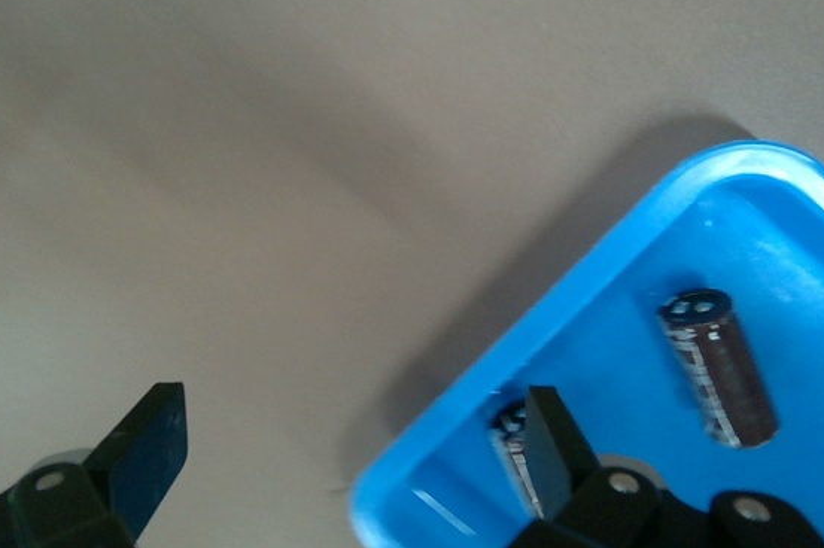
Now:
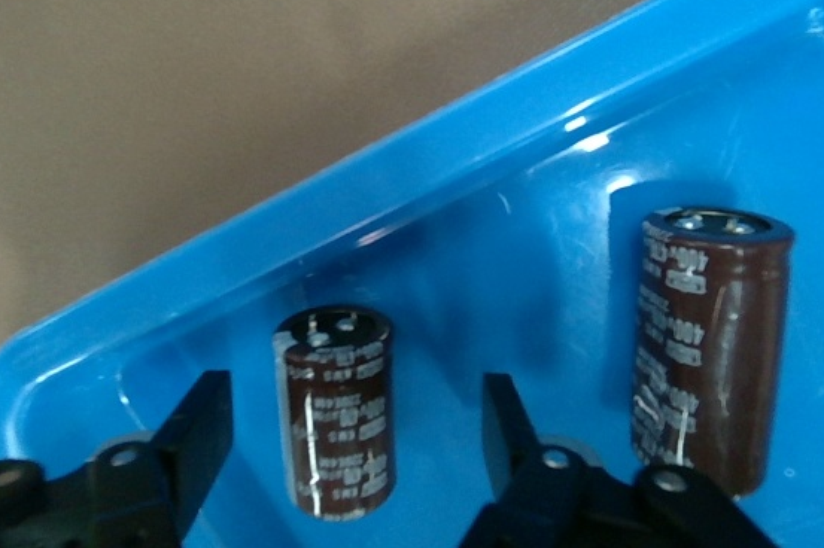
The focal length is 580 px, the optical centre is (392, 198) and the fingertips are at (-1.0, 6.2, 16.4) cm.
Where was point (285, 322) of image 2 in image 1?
[491, 423]
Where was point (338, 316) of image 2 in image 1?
[519, 410]
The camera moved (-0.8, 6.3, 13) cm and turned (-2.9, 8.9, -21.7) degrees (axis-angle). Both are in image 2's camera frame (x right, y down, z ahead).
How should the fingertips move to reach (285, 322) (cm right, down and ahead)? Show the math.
In image 1: (491, 423)
Lens distortion: small
Without the rotation = (491, 423) rotated by (2.9, -8.9, 21.7) degrees = (319, 393)
Shift in y = 393 − 322 = 71 px
Pixels from centre = 393 − 198 = 195 px
Depth = (focal length × move down − pixels from centre × move ahead) ÷ shift = (580 × 6.3 − 195 × 13) ÷ 71 = (3654 − 2535) ÷ 71 = 1119 ÷ 71 = 15.8 cm
Right of the camera = (x − centre x) × depth ÷ focal length = (285 − 392) × 15.8 ÷ 580 = -2.9 cm
Down from the camera = (y − centre y) × depth ÷ focal length = (322 − 198) × 15.8 ÷ 580 = 3.4 cm
From the fingertips = (right, down, depth) − fingertips = (-2.9, 3.4, 15.8) − (-1.0, 6.2, 16.4) = (-1.9, -2.8, -0.6) cm
Is that point where the fingertips would close? no
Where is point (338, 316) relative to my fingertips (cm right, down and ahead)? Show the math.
In image 1: (519, 410)
Lens distortion: small
Without the rotation = (519, 410) rotated by (2.9, -8.9, 21.7) degrees = (349, 390)
Shift in y = 390 − 316 = 74 px
Pixels from centre = 390 − 198 = 192 px
Depth = (focal length × move down − pixels from centre × move ahead) ÷ shift = (580 × 6.3 − 192 × 13) ÷ 74 = (3654 − 2496) ÷ 74 = 1158 ÷ 74 = 15.6 cm
Right of the camera = (x − centre x) × depth ÷ focal length = (338 − 392) × 15.6 ÷ 580 = -1.5 cm
Down from the camera = (y − centre y) × depth ÷ focal length = (316 − 198) × 15.6 ÷ 580 = 3.2 cm
From the fingertips = (right, down, depth) − fingertips = (-1.5, 3.2, 15.6) − (-1.0, 6.2, 16.4) = (-0.5, -3.0, -0.8) cm
Is that point where the fingertips would close? no
